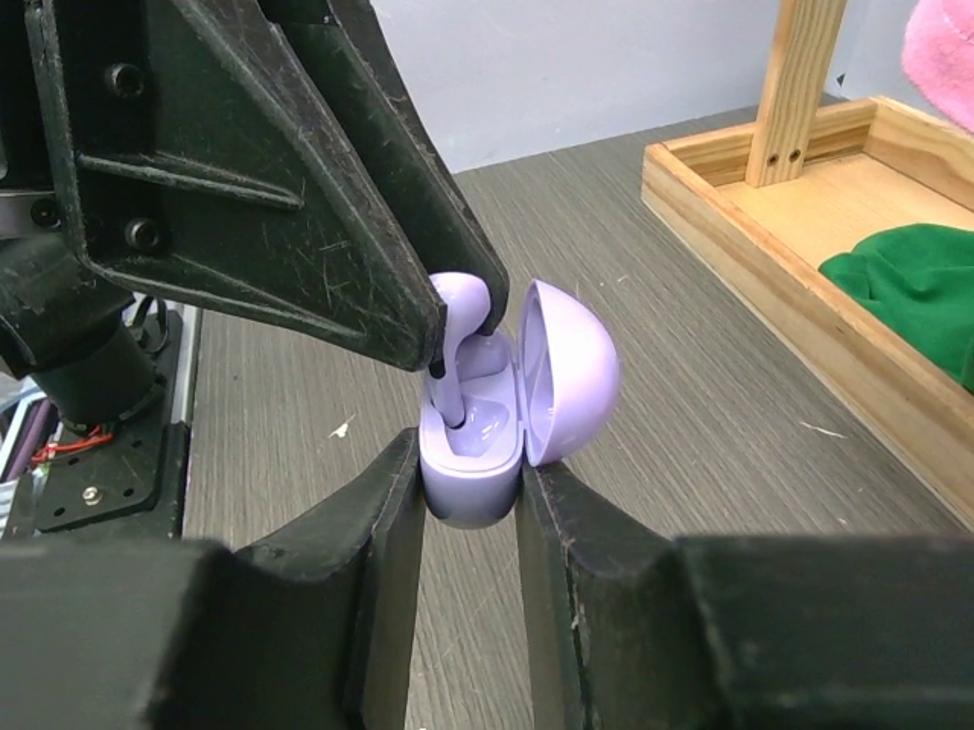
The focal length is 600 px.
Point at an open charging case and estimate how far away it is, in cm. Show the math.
Location: (577, 367)
Opposite edges: (423, 482), (602, 325)
Apparent size = sqrt((602 - 423)^2 + (482 - 325)^2) = 238 px
True size ≈ 4.6 cm
Depth = focal length * true size / apparent size = 600 * 4.6 / 238 = 11.6 cm
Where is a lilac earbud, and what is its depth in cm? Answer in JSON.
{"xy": [464, 298], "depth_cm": 11.1}
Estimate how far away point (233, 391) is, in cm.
42.5
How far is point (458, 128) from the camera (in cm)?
66.0
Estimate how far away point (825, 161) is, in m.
0.553
